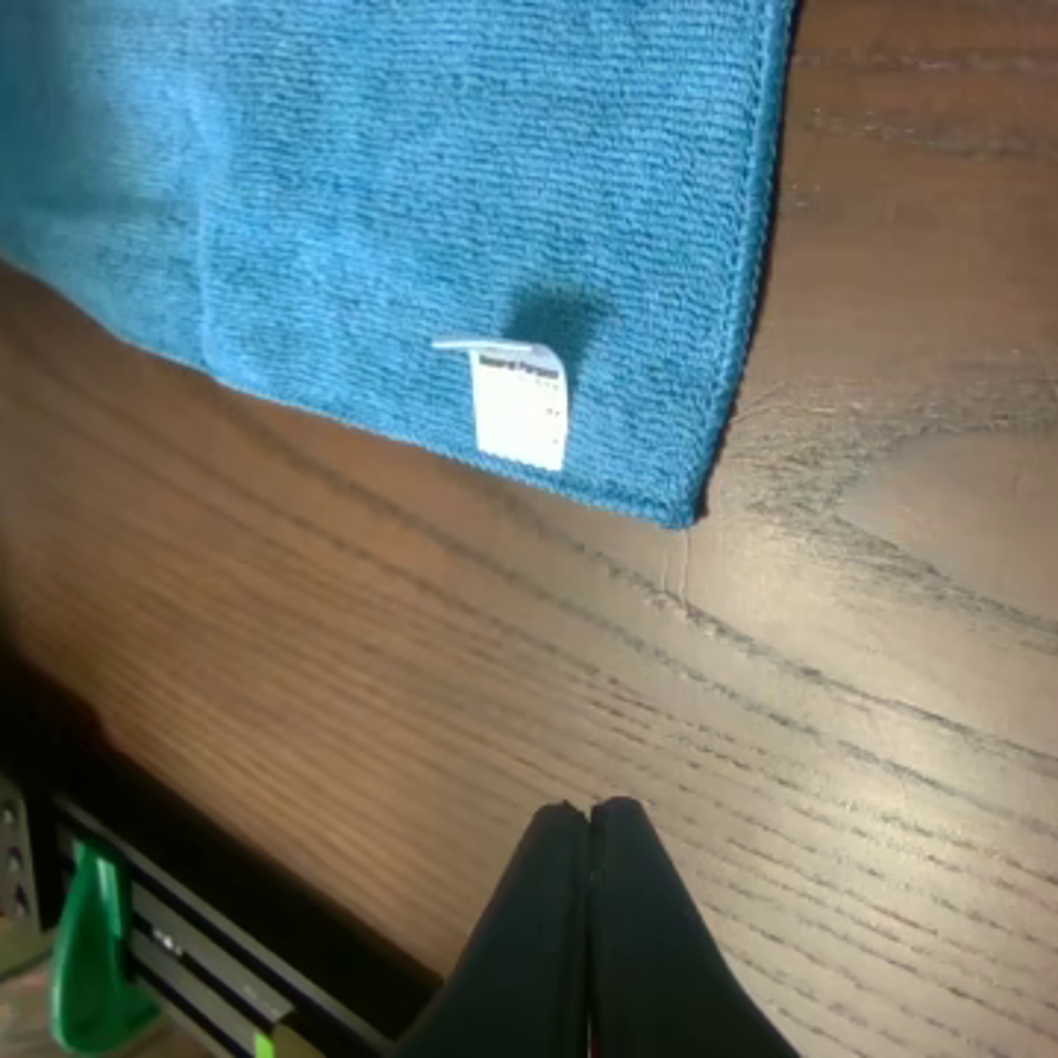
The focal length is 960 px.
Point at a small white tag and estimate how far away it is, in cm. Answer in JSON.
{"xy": [521, 415], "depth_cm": 19.3}
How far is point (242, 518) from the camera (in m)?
0.261
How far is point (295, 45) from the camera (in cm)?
20.3
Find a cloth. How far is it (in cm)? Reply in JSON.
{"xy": [321, 180], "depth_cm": 21.0}
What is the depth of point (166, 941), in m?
0.303
